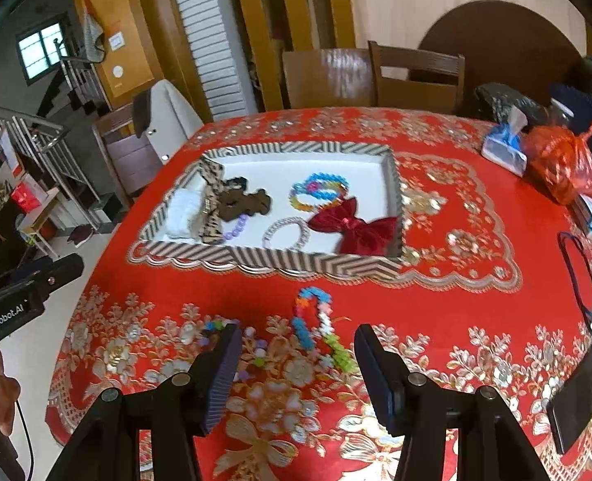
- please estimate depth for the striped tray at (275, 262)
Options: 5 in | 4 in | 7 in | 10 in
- 10 in
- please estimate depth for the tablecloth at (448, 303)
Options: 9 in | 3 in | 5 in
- 9 in
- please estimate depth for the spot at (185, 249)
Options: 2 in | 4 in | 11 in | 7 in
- 11 in
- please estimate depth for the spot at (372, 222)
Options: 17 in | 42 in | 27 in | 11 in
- 11 in
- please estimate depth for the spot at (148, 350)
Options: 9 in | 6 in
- 9 in
